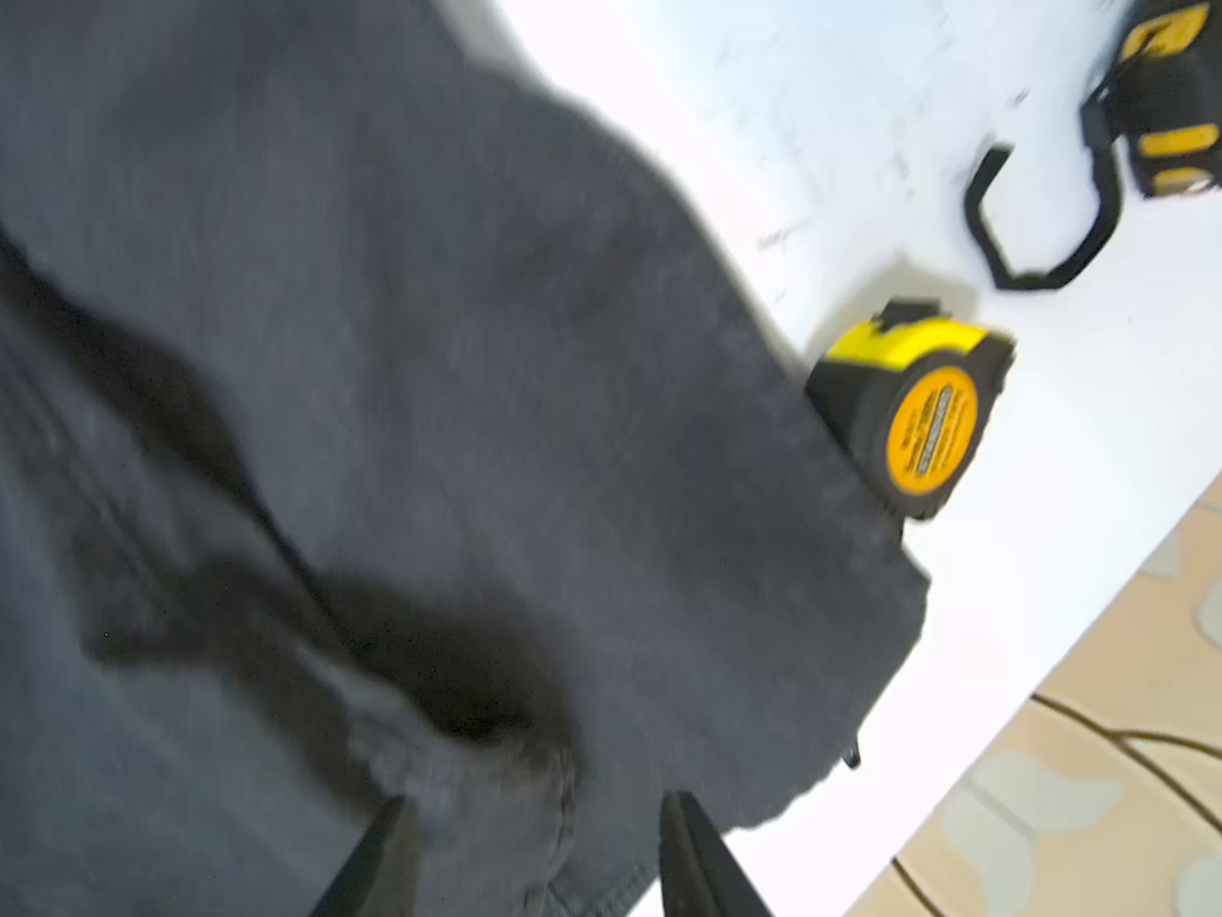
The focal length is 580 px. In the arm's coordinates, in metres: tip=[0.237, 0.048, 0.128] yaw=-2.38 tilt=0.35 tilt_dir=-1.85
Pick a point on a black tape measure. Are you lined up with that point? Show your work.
Black tape measure: at (1194, 90)
Spot straight below the gripper: (435, 581)
Gap right in the image ~ 0.267 m
Gap up in the image ~ 0.146 m
Image right, in the arm's axes = (cos(yaw), sin(yaw)) = (cos(-2.38), sin(-2.38)) = (-0.724, -0.690)
Image up, in the arm's axes = (-sin(yaw), cos(yaw)) = (0.690, -0.724)
Move = gap right * image right + gap up * image up = 0.267 * (-0.724, -0.690) + 0.146 * (0.690, -0.724) = (-0.093, -0.290) m
New position = tip + move = (0.237, 0.048) + (-0.093, -0.290) = (0.144, -0.242) m
Distance to move = sqrt((-0.093)**2 + (-0.290)**2) = 0.305 m
Lined up (within 0.02 m)? 0.305 >= 0.02, so no
